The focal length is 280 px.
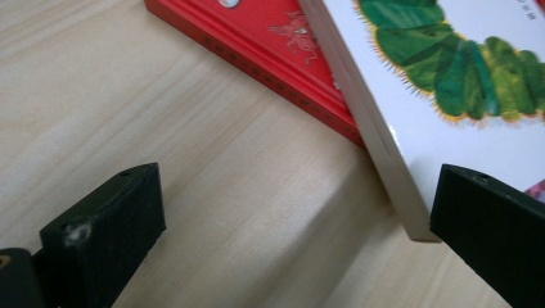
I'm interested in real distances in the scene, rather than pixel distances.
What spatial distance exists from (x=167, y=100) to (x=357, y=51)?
77 mm

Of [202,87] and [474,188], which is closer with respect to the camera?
[474,188]

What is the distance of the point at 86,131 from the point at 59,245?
0.205ft

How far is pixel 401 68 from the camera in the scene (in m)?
0.111

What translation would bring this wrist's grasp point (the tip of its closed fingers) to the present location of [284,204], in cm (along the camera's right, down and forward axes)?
(-0.5, 1.3, -0.2)

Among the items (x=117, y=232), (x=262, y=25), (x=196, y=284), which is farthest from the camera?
(x=262, y=25)

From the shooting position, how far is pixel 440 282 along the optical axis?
0.120 meters

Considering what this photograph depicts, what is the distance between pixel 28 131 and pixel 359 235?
129mm

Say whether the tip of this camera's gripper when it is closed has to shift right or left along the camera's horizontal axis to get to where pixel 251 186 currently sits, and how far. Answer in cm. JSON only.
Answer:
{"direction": "left", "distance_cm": 1.8}

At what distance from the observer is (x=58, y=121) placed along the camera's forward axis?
0.322ft

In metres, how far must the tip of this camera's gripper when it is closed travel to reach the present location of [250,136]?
0.024

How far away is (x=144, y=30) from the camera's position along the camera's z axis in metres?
0.115

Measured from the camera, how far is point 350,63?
0.362 feet

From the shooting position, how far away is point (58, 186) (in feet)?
0.306

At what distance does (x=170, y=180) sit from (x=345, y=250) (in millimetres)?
74

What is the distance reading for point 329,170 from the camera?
12.1 cm

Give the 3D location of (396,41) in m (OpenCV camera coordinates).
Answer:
(0.051, -0.047, 0.115)

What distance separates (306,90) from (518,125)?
0.094 meters

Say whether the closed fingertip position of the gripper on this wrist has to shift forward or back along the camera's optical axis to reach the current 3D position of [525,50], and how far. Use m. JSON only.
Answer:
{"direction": "forward", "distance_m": 0.021}

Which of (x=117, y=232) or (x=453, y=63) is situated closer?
(x=117, y=232)

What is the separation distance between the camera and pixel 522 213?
63mm

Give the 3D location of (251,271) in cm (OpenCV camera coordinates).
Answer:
(-0.8, 4.3, 10.2)

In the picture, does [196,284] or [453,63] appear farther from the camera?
[453,63]

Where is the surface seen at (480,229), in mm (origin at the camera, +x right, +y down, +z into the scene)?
(55, 20, 73)

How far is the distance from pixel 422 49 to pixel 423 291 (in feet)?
0.338

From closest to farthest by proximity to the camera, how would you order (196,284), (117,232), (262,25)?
(117,232) < (196,284) < (262,25)

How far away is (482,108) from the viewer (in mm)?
117
